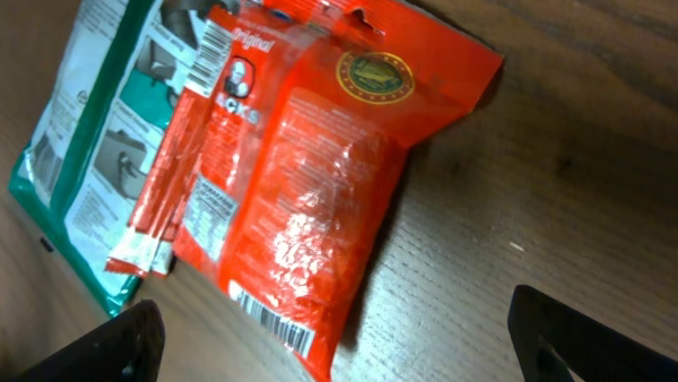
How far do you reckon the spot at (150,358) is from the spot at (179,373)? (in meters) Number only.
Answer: 0.156
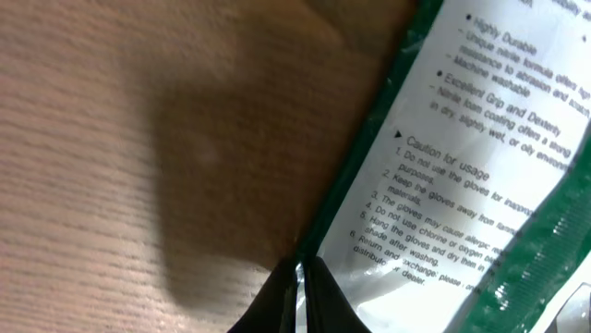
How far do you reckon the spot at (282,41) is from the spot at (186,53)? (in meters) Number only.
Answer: 0.026
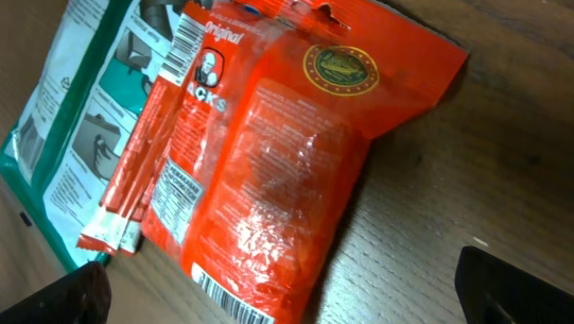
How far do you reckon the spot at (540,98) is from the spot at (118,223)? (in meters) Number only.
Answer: 0.208
